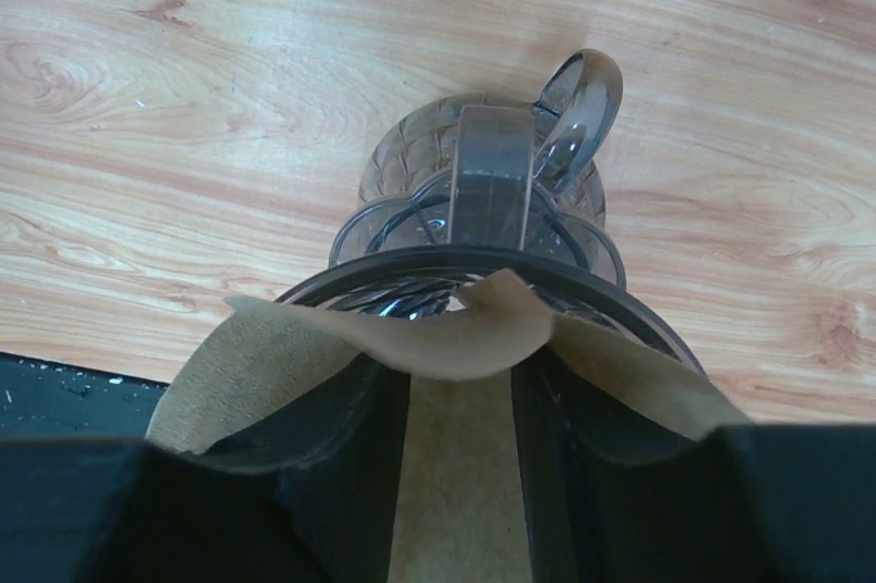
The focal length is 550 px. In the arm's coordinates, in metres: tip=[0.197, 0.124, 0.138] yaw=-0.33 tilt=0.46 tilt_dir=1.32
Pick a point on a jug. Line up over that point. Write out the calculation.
Jug: at (482, 179)
Where the gripper would land: (463, 203)
Error right in the picture ≈ 0.012 m
Error up in the picture ≈ 0.053 m
Picture right, in the arm's axes = (cos(yaw), sin(yaw)) = (cos(-0.33), sin(-0.33)) = (0.946, -0.324)
Picture up, in the arm's axes = (-sin(yaw), cos(yaw)) = (0.324, 0.946)
Move = error right × picture right + error up × picture up = 0.012 × (0.946, -0.324) + 0.053 × (0.324, 0.946) = (0.029, 0.046) m
New position = tip + move = (0.197, 0.124) + (0.029, 0.046) = (0.226, 0.170) m
Length of the move = √(0.029² + 0.046²) = 0.054 m
Lined up before the move (within 0.02 m)? 0.054 ≥ 0.02, so no
